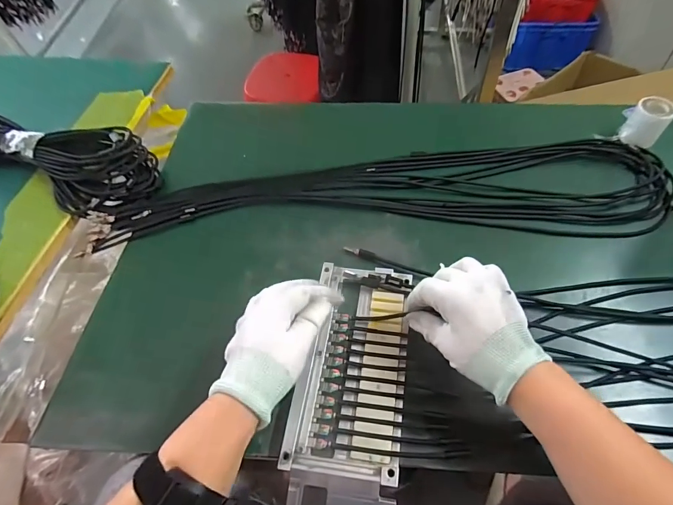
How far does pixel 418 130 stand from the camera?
0.728 metres

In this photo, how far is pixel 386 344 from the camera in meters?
0.380

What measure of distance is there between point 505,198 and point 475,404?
27.1 centimetres

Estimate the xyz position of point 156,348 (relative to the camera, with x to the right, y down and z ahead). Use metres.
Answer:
(-0.188, 0.101, 0.418)

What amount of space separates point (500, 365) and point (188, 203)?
1.360ft

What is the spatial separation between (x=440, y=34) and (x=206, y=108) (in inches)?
71.23

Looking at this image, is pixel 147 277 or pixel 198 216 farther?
pixel 198 216

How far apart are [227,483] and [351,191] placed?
35.6 centimetres

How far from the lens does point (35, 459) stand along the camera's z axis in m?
0.651

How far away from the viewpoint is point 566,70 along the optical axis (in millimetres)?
1471

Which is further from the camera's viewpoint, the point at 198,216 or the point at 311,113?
the point at 311,113

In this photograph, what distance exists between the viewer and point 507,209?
1.595 feet

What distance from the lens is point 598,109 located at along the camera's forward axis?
0.562 meters

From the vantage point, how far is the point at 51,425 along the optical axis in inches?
14.44

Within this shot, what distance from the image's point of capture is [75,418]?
37.2 cm

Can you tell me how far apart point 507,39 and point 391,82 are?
1.152ft

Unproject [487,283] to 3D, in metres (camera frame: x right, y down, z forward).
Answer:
(0.129, 0.027, 0.318)

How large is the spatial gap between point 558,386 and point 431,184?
29.6 centimetres

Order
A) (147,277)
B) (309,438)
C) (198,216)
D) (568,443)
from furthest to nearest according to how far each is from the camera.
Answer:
(198,216)
(147,277)
(309,438)
(568,443)

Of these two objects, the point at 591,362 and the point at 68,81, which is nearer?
the point at 591,362

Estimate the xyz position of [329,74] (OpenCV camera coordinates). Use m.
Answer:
(-0.014, -0.470, 1.015)

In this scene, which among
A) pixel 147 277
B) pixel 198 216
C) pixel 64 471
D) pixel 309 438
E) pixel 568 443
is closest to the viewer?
pixel 568 443

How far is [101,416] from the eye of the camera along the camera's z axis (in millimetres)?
377
